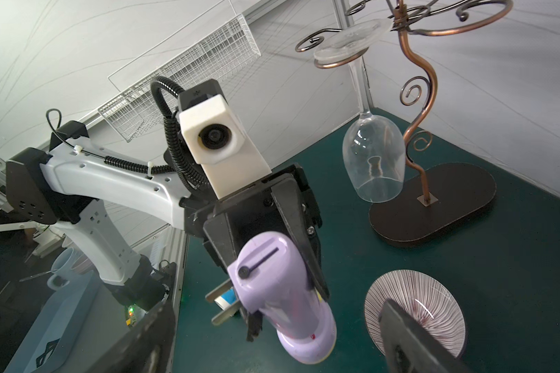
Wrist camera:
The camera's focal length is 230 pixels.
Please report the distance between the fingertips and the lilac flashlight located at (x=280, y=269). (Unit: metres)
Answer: around 0.030 metres
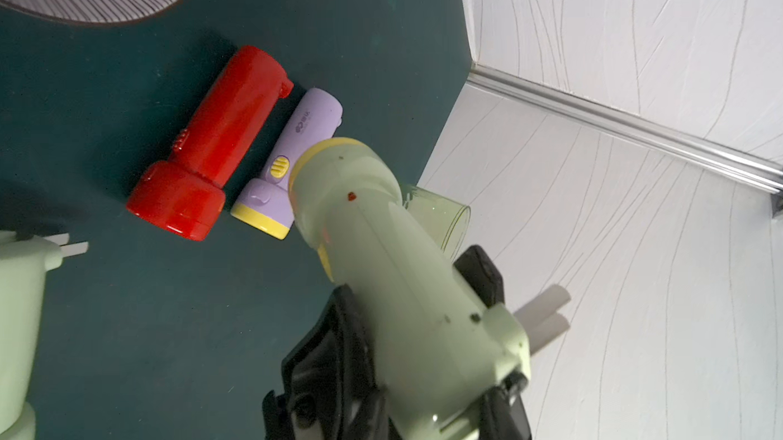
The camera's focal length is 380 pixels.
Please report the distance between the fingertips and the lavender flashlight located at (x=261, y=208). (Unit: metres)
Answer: around 0.235 metres
